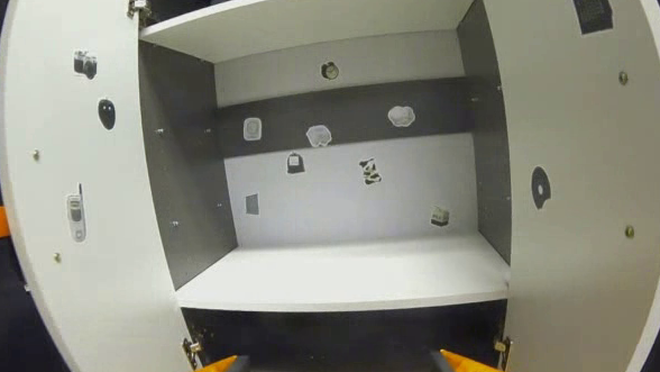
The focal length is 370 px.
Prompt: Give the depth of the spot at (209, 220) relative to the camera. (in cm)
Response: 70.5

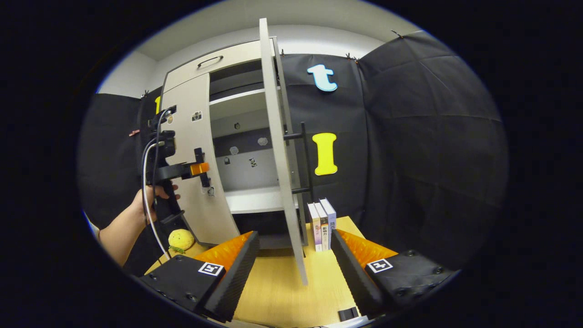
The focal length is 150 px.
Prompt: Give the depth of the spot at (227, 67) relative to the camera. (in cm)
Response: 18.4

